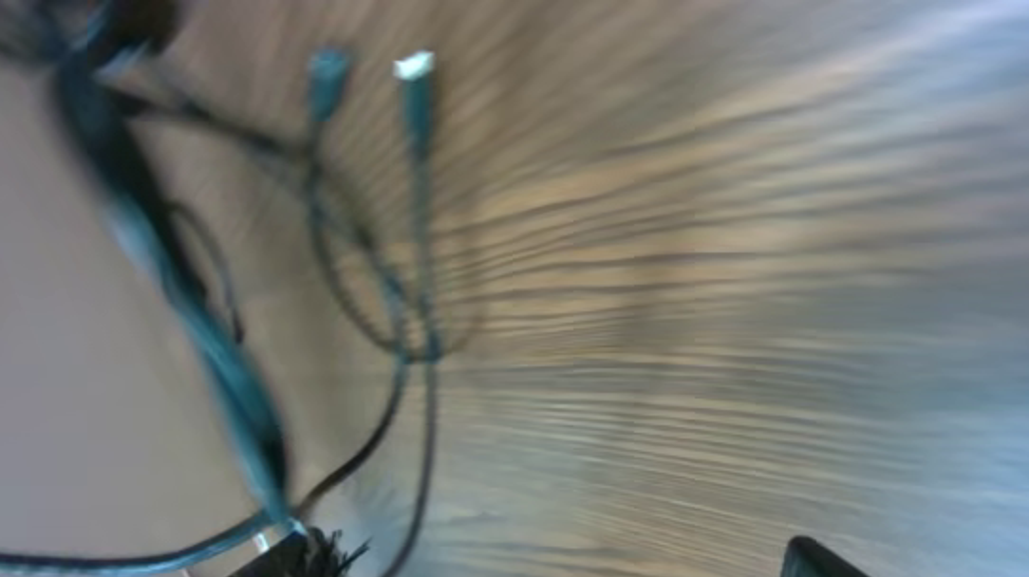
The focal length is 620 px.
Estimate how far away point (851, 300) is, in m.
0.159
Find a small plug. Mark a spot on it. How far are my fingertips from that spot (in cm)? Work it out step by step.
Where the fingertips would meet: at (566, 565), depth ≈ 9.5 cm
Small plug: at (331, 59), depth ≈ 28.9 cm
Ahead = object depth - fingertip depth = 28.9 - 9.5 = 19.4 cm
Right of the fingertips ≈ -11.2 cm
Down from the fingertips ≈ -16.7 cm
Total distance = √(ahead² + right² + down²) = √(19.4² + (-11.2)² + (-16.7)²) = 27.9 cm
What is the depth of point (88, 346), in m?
0.830
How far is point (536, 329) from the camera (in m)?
0.258
